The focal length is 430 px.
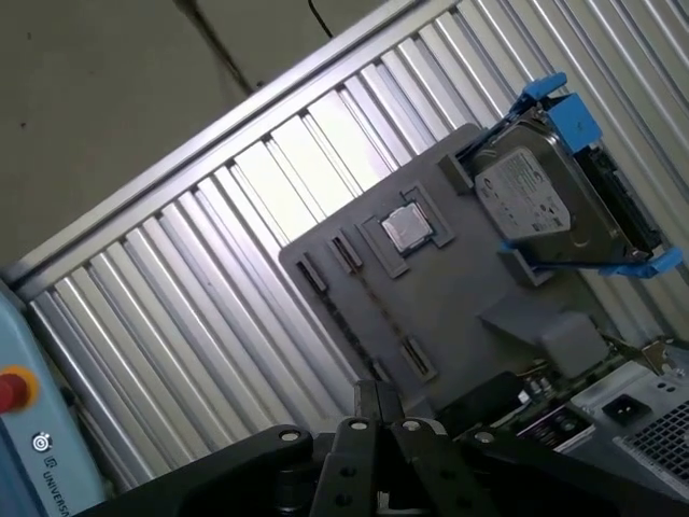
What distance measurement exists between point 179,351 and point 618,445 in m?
0.352

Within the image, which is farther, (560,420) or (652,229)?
(560,420)

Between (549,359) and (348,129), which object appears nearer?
(549,359)

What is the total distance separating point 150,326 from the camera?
380mm

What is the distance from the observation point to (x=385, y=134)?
14.63 inches

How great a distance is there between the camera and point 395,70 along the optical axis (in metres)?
0.370

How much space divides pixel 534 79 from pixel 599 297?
0.200 m

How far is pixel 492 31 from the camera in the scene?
37.0 cm

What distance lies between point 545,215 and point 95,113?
1070 mm

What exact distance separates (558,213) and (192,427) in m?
0.344

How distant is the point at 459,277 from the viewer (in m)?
0.367

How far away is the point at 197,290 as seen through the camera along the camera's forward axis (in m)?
0.379

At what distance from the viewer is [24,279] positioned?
15.18 inches

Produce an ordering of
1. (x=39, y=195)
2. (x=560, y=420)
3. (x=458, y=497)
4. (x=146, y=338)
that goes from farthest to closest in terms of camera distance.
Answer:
1. (x=39, y=195)
2. (x=146, y=338)
3. (x=560, y=420)
4. (x=458, y=497)

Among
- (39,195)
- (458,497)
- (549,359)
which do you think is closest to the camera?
(458,497)

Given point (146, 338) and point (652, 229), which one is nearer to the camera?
point (652, 229)

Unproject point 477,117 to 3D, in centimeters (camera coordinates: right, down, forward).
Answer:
(11.6, -12.7, 37.0)

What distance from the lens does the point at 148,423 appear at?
0.382 m

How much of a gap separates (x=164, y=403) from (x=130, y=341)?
0.206 feet

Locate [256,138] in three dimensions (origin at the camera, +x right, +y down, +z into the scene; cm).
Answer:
(-7.8, -11.0, 37.4)

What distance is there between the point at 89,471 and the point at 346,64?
407 mm

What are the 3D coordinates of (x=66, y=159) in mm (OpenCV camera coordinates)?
(-664, -245, 1002)

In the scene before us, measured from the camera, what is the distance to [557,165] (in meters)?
0.229
